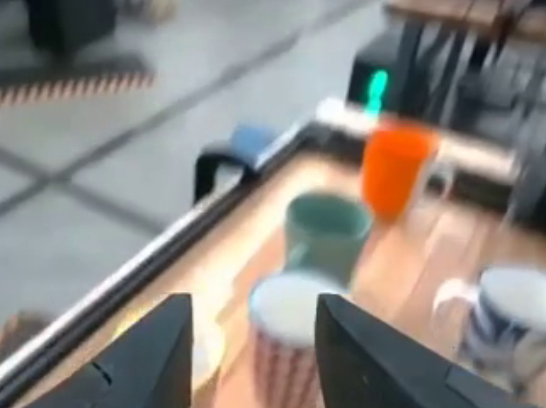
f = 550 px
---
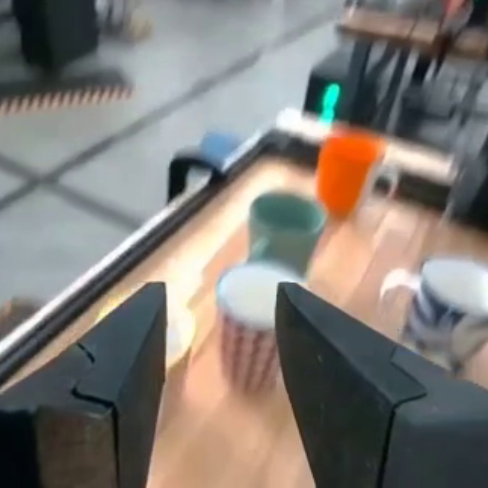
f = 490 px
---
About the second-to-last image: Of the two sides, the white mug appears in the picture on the right.
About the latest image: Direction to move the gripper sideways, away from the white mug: left.
